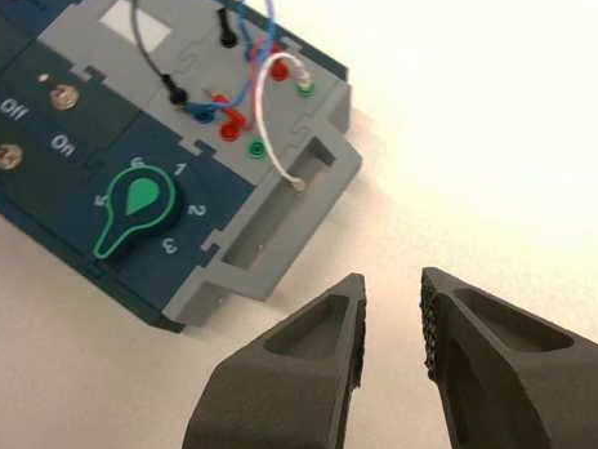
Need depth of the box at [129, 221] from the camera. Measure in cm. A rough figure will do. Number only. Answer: 35
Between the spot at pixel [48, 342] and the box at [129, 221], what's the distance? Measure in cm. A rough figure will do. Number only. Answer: 16
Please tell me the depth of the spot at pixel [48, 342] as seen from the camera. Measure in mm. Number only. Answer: 438
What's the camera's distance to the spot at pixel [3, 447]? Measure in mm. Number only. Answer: 423
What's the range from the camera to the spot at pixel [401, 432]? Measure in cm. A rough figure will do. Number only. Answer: 40
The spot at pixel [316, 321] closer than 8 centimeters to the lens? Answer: no
